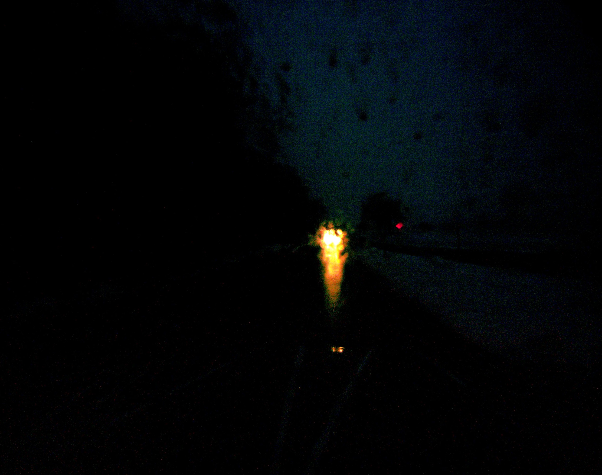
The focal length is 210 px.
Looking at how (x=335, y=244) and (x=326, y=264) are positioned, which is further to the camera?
(x=335, y=244)

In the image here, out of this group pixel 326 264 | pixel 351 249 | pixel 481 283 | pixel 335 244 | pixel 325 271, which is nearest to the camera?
pixel 481 283

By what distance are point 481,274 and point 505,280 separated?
3.23 ft

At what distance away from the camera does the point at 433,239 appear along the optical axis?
25.5m

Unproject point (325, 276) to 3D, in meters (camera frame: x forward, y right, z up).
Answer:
(8.90, 0.99, -1.53)

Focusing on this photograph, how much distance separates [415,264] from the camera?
364 inches

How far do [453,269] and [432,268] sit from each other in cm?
68

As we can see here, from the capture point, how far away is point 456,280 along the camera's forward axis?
243 inches

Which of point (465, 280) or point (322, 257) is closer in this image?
point (465, 280)

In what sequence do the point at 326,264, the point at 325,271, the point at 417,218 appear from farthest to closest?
1. the point at 417,218
2. the point at 326,264
3. the point at 325,271

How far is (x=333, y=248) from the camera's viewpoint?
23.8 m

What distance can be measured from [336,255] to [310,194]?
3791 cm

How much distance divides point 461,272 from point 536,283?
6.30 feet

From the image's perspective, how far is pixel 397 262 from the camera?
1027cm

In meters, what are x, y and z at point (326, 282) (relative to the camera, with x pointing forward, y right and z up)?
(7.80, 0.91, -1.56)

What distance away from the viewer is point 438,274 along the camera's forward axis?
23.3ft

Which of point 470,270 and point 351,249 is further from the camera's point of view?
point 351,249

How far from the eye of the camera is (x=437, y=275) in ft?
22.6

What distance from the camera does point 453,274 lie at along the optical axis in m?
6.86

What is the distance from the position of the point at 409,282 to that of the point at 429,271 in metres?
1.74

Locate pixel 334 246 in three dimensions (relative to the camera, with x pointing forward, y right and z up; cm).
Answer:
(2745, 421, -85)

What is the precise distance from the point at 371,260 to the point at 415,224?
17181 millimetres

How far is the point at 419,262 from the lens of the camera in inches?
387
